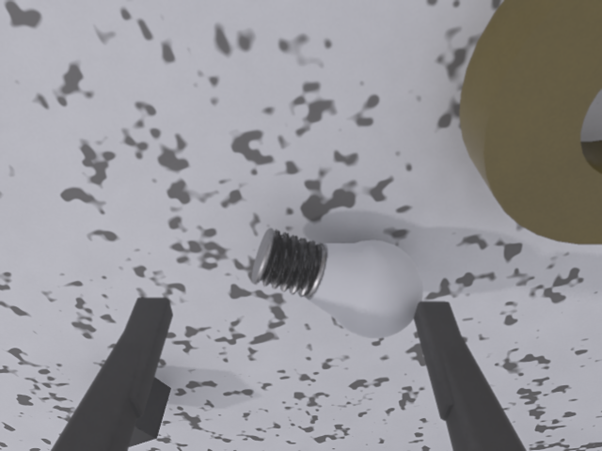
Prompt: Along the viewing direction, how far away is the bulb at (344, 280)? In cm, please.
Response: 11.2

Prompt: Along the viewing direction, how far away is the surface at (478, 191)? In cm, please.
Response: 12.0

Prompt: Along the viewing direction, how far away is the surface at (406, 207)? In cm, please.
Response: 12.4

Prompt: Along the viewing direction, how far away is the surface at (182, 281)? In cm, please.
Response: 14.6

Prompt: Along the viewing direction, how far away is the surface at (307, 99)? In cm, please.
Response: 10.4

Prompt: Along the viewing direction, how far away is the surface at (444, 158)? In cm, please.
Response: 11.4

